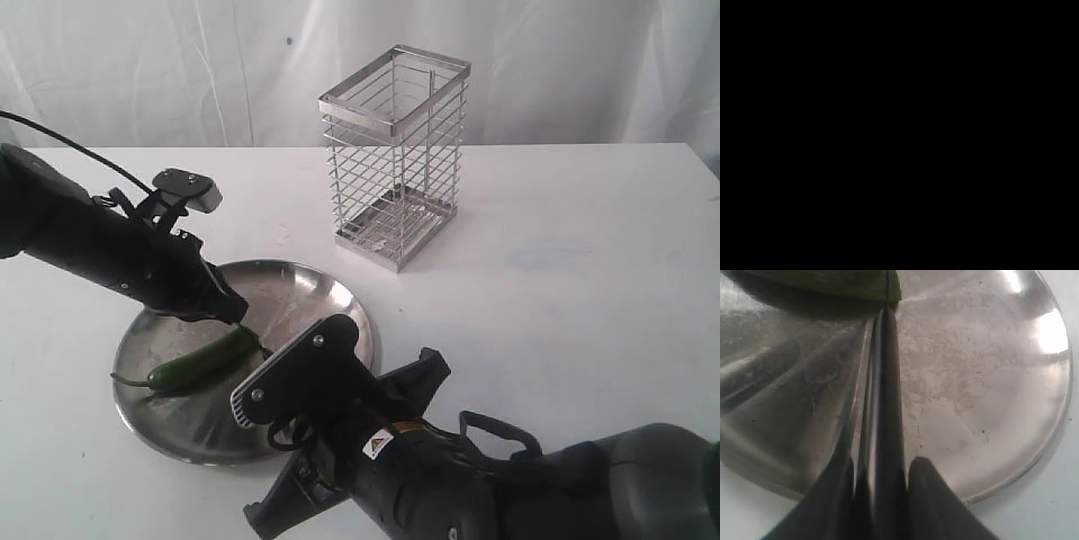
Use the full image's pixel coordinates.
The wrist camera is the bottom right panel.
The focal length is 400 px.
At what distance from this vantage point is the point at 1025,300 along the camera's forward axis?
0.28 m

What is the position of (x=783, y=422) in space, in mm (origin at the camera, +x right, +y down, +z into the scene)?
(-57, 8, 193)

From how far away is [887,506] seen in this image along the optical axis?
0.11 m

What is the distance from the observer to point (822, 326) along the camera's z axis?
22.7cm

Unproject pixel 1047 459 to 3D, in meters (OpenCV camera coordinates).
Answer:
(0.083, 0.031, 0.230)

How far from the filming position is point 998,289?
0.929ft

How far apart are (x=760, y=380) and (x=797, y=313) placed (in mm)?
50

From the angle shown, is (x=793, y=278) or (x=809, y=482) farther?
(x=793, y=278)

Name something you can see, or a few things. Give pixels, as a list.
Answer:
- knife (885, 395)

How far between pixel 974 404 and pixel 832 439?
0.09 m

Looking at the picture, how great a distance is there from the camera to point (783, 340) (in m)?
0.21

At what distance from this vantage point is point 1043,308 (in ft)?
0.92

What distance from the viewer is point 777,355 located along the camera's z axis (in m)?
0.21

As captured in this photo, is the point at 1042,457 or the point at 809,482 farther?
the point at 1042,457

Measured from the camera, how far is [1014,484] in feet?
0.71

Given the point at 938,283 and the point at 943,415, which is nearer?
the point at 943,415

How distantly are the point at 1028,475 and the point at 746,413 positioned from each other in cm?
15.1

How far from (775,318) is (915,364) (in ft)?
0.28
